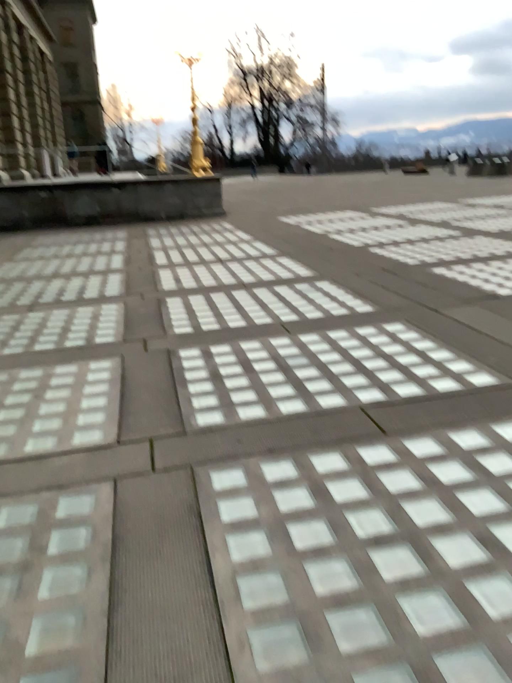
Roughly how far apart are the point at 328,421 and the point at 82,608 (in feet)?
5.82

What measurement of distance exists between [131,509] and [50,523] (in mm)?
363

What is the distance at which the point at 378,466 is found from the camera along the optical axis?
9.54 feet

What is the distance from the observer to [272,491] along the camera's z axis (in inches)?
108

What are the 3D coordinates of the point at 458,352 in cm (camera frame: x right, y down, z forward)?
(168, 15, 469)

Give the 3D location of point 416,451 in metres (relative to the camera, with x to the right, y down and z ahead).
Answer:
(0.87, 0.63, 3.07)

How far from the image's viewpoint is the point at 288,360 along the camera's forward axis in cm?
432

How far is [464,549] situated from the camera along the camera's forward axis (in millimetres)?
2354

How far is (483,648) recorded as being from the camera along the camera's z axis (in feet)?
6.03

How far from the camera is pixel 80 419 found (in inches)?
149

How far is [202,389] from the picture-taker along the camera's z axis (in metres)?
4.14

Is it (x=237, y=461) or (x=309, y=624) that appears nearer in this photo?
(x=309, y=624)

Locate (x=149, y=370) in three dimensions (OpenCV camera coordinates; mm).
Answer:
(-803, 280, 4332)

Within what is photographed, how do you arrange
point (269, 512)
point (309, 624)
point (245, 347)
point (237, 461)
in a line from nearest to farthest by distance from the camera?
point (309, 624)
point (269, 512)
point (237, 461)
point (245, 347)

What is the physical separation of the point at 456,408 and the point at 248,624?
2.15 m

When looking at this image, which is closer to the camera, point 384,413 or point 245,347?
point 384,413

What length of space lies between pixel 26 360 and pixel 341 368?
2.53 metres

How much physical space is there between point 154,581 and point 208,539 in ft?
0.90

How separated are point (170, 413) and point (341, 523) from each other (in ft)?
5.45

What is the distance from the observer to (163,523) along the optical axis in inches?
100

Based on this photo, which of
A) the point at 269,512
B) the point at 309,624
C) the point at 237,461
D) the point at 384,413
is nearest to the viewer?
the point at 309,624

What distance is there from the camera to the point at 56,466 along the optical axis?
301 centimetres
